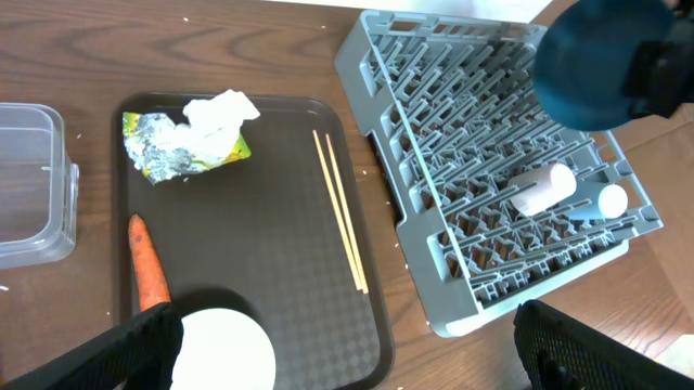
[request] how far is the spot at <175, 76> from the spot at <300, 238> in real life
[reply] Around 28.4cm
[request] closer one? the spot at <205, 288> / the spot at <194, 85>
[reply] The spot at <205, 288>
[request] I'm trying to tell which is farther from the camera, the spot at <300, 238> or the spot at <291, 77>.
[reply] The spot at <291, 77>
[request] What's the distance from my viewpoint to the spot at <273, 156>?
[reply] Around 49.3cm
[request] depth of the spot at <398, 130>
[reply] Around 50.3cm
[request] Can you tell how far the spot at <175, 76> is from the camera?
[reply] Around 48.2cm
[request] what's the real distance the spot at <194, 85> to the spot at <291, 77>
[reply] Around 14.6cm
[request] The spot at <205, 288> and the spot at <398, 130>: distance?
[reply] Around 32.4cm
